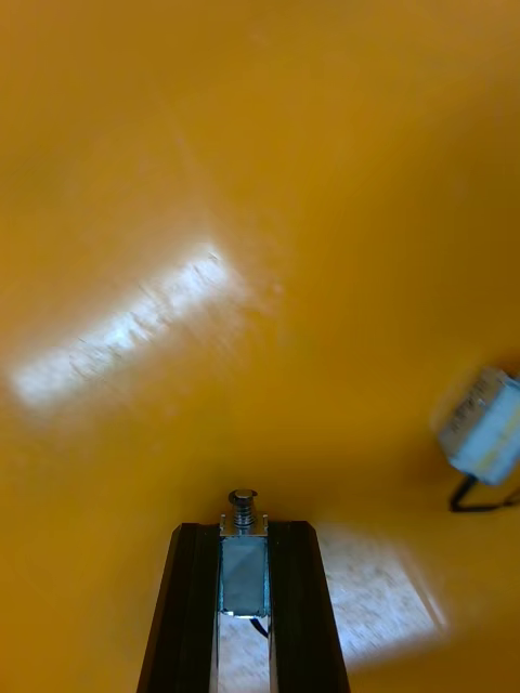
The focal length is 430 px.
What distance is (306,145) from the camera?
8.6 centimetres

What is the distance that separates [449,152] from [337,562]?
0.095m

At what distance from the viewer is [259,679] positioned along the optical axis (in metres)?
0.111

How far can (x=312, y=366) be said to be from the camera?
3.71 inches

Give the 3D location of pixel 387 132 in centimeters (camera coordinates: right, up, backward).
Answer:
(2.7, 4.1, -8.4)

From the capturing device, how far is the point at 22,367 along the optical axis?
10.2 centimetres

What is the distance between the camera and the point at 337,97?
0.084 meters

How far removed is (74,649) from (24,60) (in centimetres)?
14.8

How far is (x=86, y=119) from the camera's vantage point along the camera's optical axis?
9.0 centimetres

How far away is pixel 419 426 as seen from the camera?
0.308ft

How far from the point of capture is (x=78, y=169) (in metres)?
0.092

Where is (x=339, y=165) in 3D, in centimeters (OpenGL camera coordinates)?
(1.8, 3.5, -8.6)

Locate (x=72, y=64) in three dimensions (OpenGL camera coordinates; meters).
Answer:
(-0.037, 0.057, -0.089)

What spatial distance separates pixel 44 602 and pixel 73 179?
11.0cm

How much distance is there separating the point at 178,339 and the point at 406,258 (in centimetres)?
5.2

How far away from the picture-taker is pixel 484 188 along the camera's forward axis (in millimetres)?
84

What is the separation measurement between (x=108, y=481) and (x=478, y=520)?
8.8 centimetres

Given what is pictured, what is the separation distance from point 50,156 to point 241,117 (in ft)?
0.140
